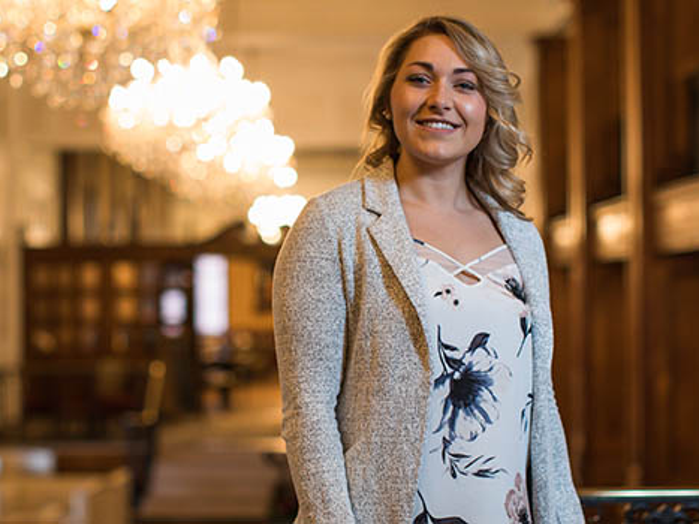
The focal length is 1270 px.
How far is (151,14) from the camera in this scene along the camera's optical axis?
20.5 ft

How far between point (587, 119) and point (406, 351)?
939cm

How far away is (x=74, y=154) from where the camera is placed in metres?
19.1

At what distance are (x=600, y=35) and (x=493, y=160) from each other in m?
9.35

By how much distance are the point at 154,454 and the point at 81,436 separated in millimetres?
1804

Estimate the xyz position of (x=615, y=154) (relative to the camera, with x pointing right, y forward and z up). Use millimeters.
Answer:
(2287, 11091, 920)

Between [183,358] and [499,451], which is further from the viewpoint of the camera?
[183,358]

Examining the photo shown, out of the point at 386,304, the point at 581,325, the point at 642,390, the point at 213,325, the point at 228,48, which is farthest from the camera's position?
the point at 213,325

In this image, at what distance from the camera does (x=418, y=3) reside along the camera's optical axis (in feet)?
39.9

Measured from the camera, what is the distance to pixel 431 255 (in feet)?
6.52

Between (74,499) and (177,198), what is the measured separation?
55.9ft

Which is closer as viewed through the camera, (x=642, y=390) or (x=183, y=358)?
(x=642, y=390)

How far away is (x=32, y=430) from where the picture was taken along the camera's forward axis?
49.3 feet

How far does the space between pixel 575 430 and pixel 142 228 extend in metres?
12.9

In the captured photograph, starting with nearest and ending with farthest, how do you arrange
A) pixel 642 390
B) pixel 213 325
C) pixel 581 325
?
pixel 642 390 < pixel 581 325 < pixel 213 325

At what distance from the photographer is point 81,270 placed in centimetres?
1588

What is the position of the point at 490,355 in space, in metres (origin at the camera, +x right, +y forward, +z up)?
(0.21, 1.96, -0.14)

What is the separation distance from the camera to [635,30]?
8.80 m

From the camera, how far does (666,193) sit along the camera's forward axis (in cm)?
836

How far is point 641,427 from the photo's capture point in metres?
8.79

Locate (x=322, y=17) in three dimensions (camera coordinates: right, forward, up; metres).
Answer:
(-0.27, 12.71, 2.44)

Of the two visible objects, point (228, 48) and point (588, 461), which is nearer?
point (588, 461)

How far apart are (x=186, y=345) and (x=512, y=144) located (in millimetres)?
14188
